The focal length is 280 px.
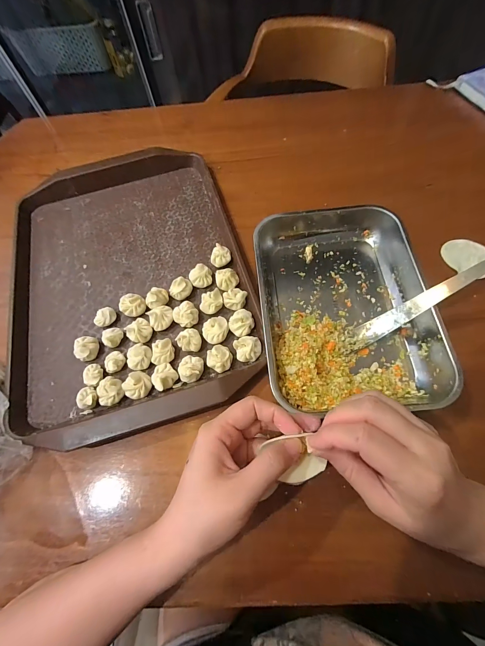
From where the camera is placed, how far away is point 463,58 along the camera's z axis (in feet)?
3.622

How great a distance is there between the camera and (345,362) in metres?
0.317

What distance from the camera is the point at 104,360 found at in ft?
1.066

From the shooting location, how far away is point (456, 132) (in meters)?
0.486

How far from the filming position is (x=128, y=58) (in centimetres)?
108.2

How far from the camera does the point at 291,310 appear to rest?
1.157 feet

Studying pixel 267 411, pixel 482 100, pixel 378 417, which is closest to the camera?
pixel 378 417

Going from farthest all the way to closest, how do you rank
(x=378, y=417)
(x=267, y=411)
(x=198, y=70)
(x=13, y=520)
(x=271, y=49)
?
(x=198, y=70) > (x=271, y=49) > (x=13, y=520) > (x=267, y=411) > (x=378, y=417)

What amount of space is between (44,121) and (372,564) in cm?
83.8

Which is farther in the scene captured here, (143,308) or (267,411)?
(143,308)

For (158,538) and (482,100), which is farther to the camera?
(482,100)

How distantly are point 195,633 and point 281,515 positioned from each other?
302mm

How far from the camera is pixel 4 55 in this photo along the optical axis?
102.5cm

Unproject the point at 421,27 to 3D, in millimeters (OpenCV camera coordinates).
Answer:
(648, -1072, 1024)

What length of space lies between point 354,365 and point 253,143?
427mm

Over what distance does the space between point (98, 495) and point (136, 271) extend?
10.49 inches

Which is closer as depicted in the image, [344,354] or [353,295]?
[344,354]

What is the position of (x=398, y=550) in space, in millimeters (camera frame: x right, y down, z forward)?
(135, 197, 245)

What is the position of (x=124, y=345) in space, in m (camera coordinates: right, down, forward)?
(-0.144, 0.028, 0.345)

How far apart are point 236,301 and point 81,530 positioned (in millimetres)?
284

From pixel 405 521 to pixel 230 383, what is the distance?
17.6 centimetres

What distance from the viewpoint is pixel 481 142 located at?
463 mm

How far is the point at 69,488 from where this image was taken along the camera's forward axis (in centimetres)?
29.3
